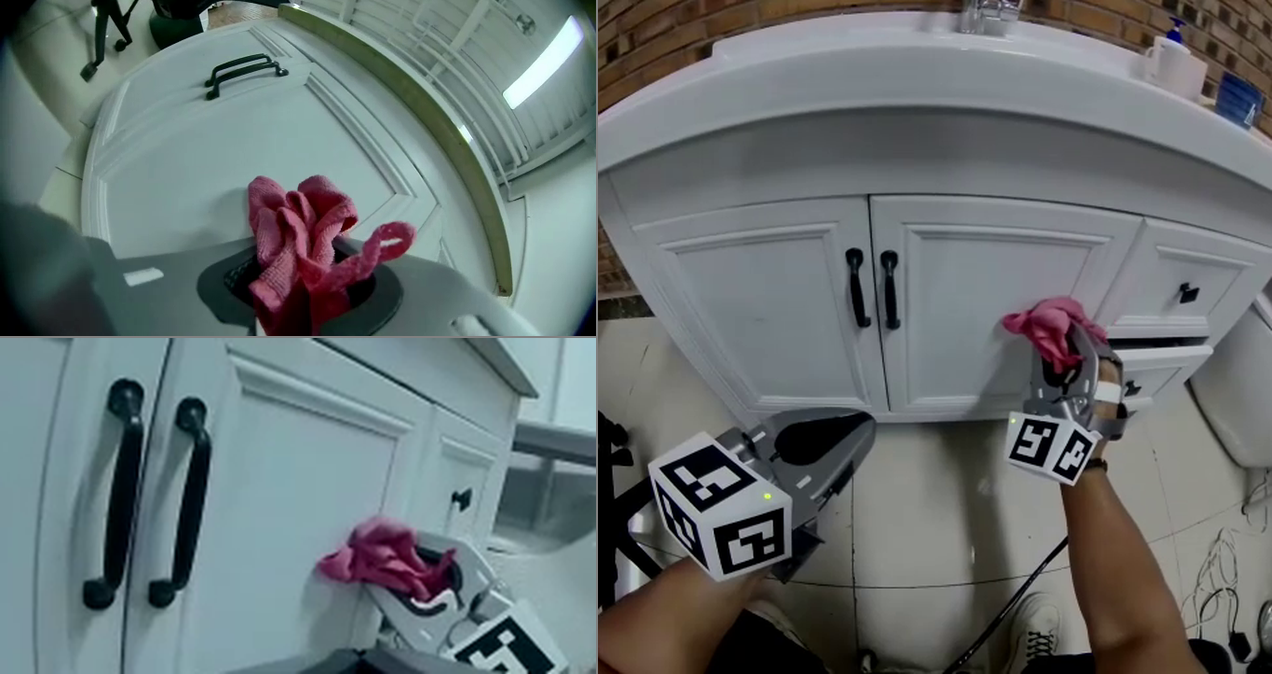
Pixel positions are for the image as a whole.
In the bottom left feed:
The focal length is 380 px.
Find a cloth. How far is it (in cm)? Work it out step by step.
Pixel: (382, 553)
Edges: (343, 545), (450, 573)
Apparent size = sqrt((450 - 343)^2 + (573 - 545)^2) = 111 px
Physical size ≈ 9.8 cm
Depth = focal length * physical size / apparent size = 380 * 9.8 / 111 = 33.5 cm
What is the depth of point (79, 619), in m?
0.17
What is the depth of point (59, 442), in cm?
15.7
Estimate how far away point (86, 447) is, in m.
0.17
